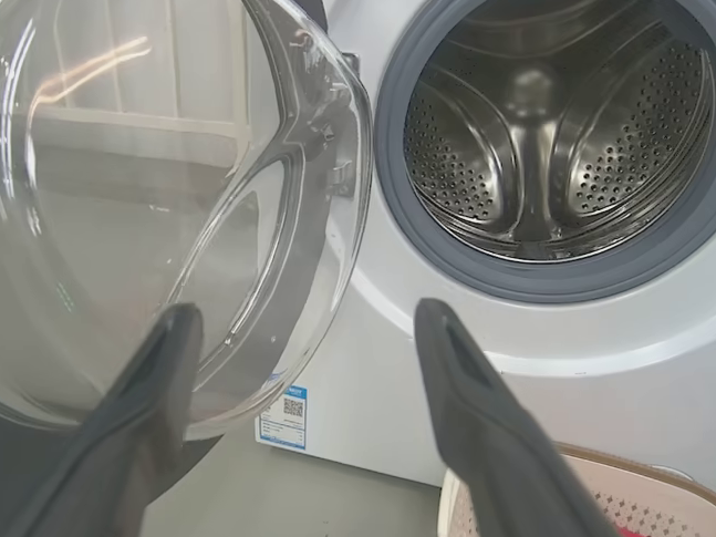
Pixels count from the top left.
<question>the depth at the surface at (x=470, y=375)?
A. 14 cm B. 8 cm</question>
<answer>B</answer>
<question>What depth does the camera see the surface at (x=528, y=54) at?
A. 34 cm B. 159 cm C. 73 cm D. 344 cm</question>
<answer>C</answer>
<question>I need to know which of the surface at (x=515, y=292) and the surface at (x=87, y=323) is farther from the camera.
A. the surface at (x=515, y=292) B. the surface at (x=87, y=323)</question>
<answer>A</answer>
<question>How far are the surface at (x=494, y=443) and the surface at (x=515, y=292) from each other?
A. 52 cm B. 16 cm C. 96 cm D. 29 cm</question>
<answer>A</answer>
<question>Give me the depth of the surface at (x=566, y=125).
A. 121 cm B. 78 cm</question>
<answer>B</answer>
